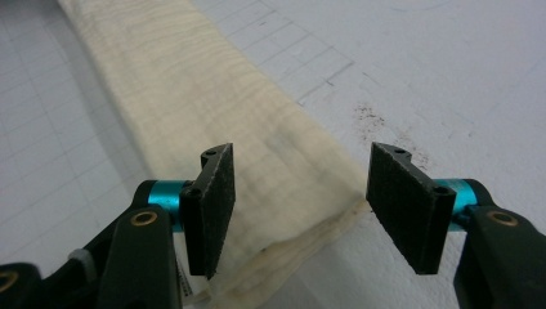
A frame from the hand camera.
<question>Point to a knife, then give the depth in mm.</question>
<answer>not in view</answer>
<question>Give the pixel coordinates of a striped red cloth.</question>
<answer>not in frame</answer>
